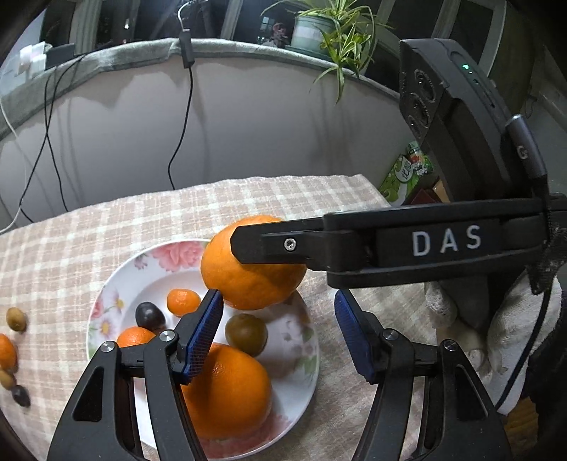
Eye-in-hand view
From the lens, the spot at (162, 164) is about 0.369 m away.
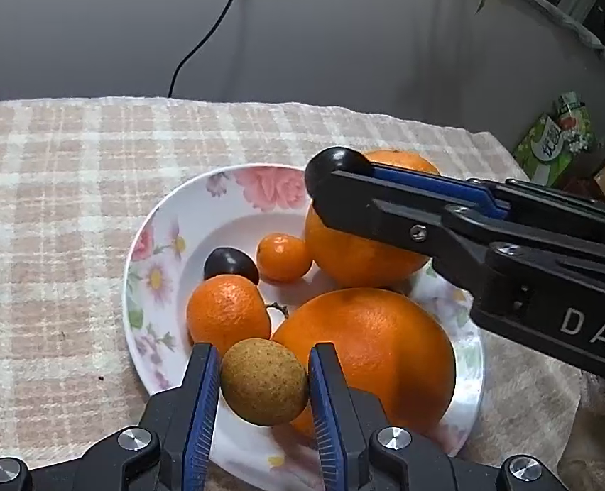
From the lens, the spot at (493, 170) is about 0.442 m away.
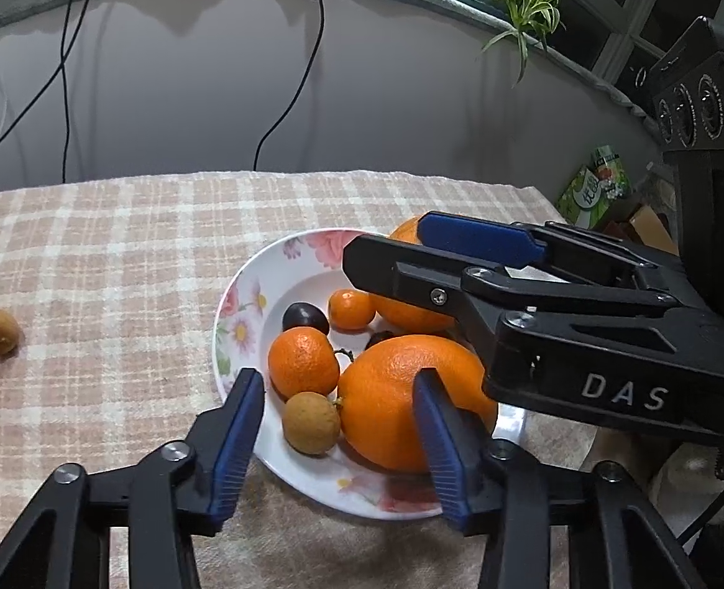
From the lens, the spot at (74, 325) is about 0.173 m away.
